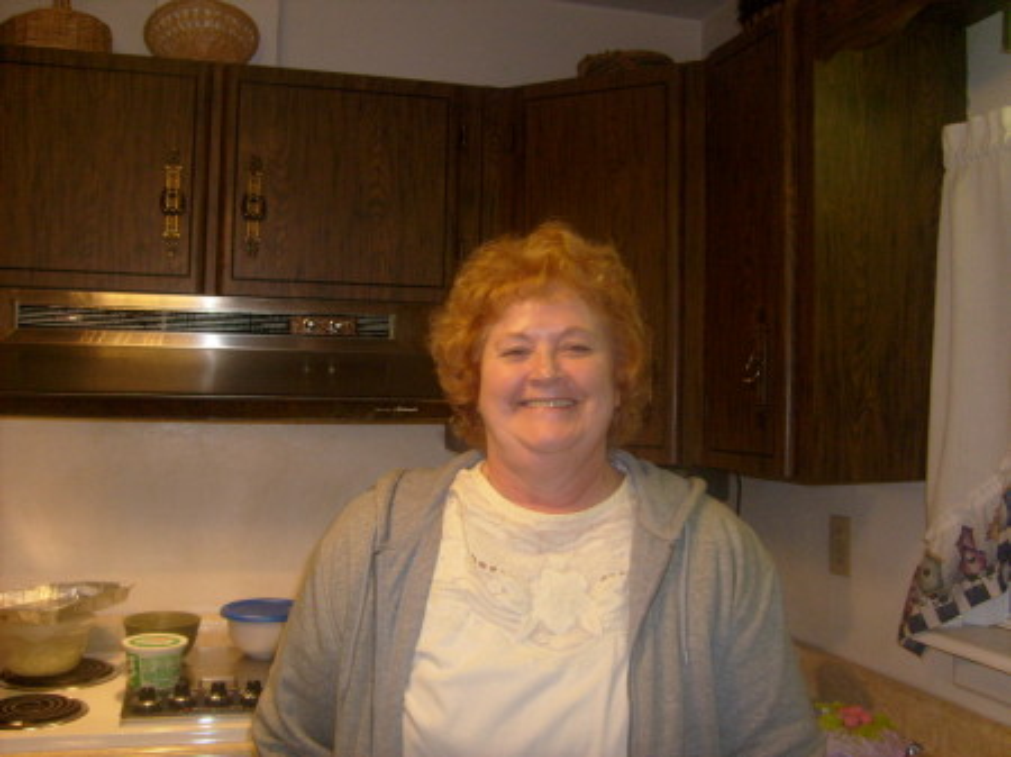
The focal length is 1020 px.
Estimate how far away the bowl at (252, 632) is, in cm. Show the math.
Edge pixels: (220, 611), (290, 611)
True size ≈ 15.1 cm
Apparent size = 290 - 220 = 70 px
Depth = focal length × true size / apparent size = 1020 × 15.1 / 70 = 220.0 cm
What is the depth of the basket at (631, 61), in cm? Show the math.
Edge pixels: (576, 71), (673, 59)
True size ≈ 20.2 cm
Apparent size = √((673 - 576)² + (71 - 59)²) = 98 px
Depth = focal length × true size / apparent size = 1020 × 20.2 / 98 = 210.2 cm
